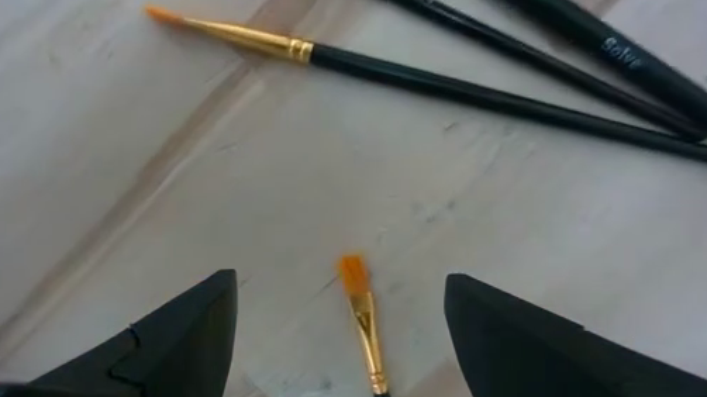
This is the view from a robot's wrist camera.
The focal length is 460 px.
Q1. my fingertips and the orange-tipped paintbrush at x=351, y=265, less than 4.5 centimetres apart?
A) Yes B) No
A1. A) Yes

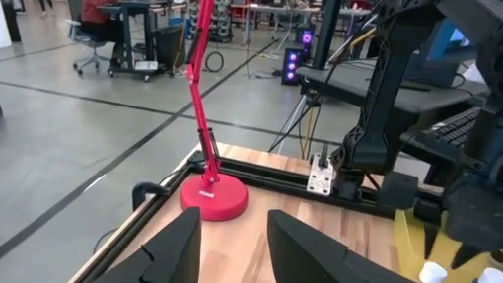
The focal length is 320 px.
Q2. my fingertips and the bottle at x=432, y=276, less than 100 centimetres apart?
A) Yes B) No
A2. A) Yes

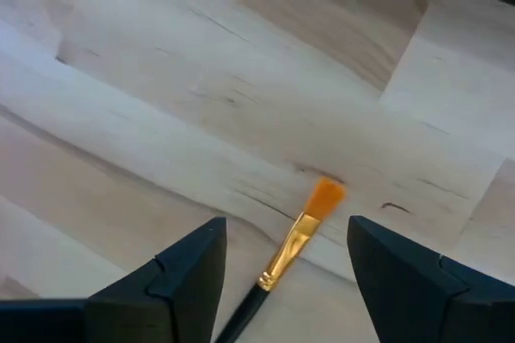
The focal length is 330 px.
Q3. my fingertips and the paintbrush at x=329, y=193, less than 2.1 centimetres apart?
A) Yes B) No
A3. B) No

